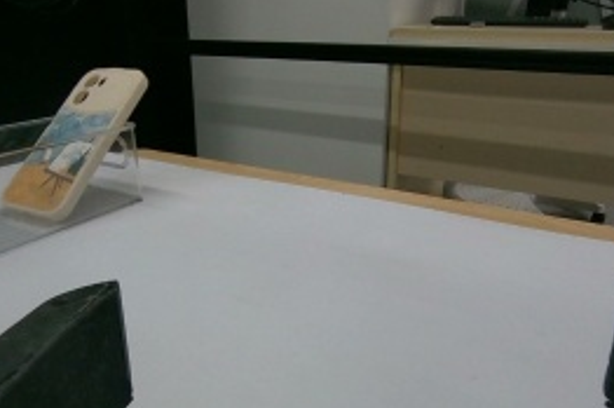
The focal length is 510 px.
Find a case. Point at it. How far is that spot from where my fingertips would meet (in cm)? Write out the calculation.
Where the fingertips would meet: at (360, 296), depth ≈ 11.2 cm
Case: at (73, 137), depth ≈ 46.0 cm
Forward = object depth − fingertip depth = 46.0 − 11.2 = 34.8 cm
Right of the fingertips ≈ -23.2 cm
Down from the fingertips ≈ -12.4 cm
Straight-line distance = √(forward² + right² + down²) = √(34.8² + (-23.2)² + (-12.4)²) = 43.6 cm
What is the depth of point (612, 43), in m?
1.18
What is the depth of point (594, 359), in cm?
26.8
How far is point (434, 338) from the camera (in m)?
0.29
